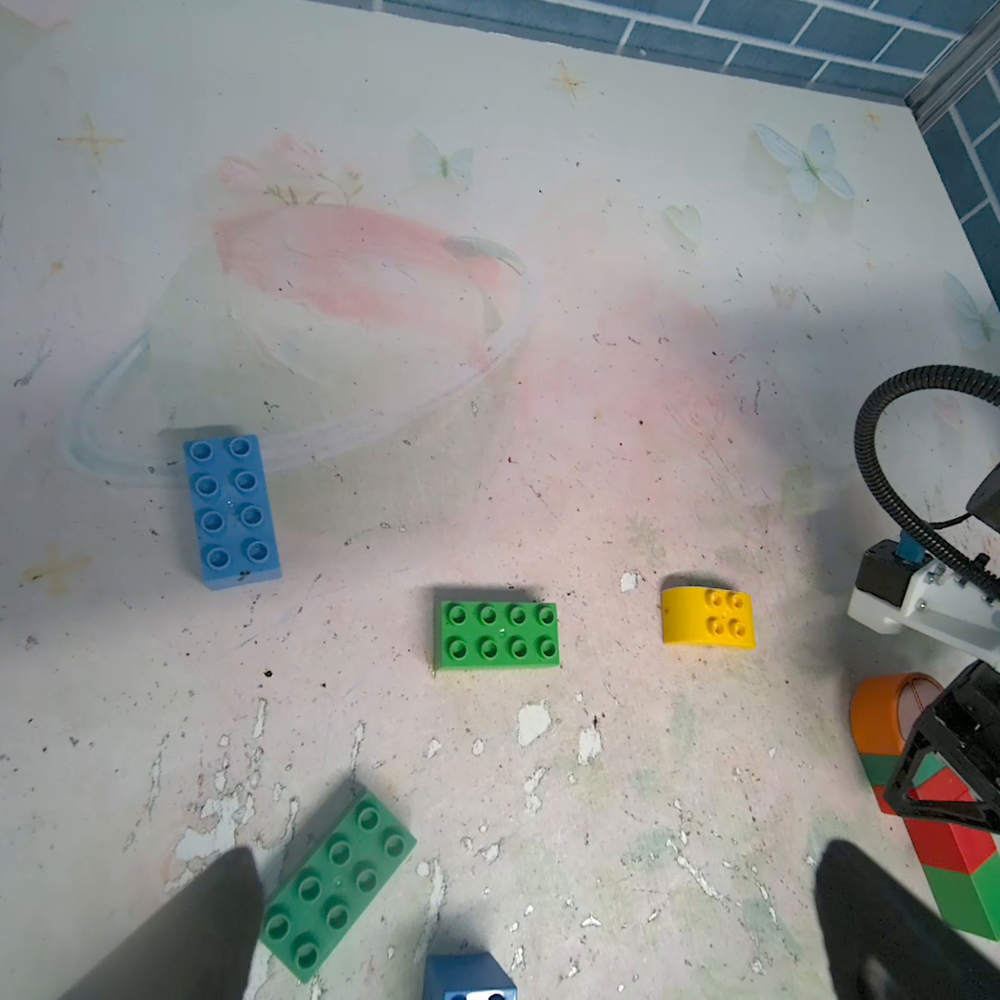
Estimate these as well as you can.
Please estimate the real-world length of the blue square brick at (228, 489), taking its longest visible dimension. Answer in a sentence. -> The span of the blue square brick at (228, 489) along its longest direction is 66mm.
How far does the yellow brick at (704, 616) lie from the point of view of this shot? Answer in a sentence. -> From the lens, the yellow brick at (704, 616) is about 340mm away.
